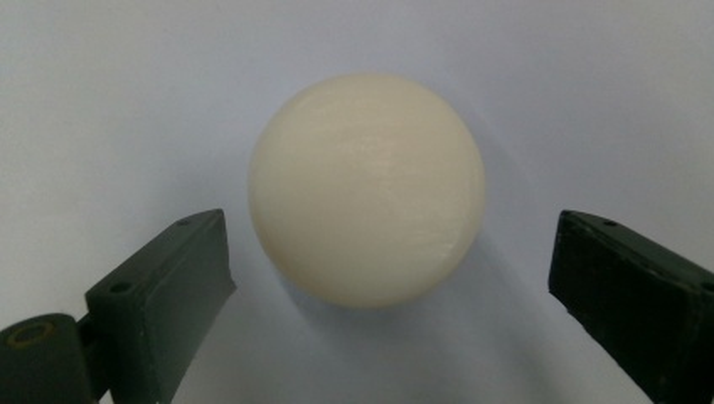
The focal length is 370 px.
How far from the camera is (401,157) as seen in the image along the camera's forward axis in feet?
0.316

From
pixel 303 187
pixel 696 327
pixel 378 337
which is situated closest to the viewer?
pixel 696 327

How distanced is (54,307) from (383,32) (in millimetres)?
156

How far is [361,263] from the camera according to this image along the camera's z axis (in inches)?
3.62

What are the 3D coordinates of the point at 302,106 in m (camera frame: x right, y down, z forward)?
(-0.015, -0.026, 0.101)

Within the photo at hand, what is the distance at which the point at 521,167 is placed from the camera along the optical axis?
0.133 meters

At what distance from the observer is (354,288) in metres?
0.093

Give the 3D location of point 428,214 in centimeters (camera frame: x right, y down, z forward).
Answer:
(1.9, 0.3, 9.4)

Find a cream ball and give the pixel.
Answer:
[366,186]

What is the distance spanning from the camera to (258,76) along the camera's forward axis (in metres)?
0.138

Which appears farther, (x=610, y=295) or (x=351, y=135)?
(x=351, y=135)

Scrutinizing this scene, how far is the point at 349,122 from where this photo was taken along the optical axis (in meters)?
0.098

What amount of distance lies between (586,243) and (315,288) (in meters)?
0.064

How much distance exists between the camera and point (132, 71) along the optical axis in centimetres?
13.9

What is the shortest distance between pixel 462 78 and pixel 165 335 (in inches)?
4.94

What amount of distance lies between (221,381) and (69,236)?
7.6 centimetres

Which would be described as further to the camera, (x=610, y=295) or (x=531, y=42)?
(x=531, y=42)

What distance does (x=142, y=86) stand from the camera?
138 mm
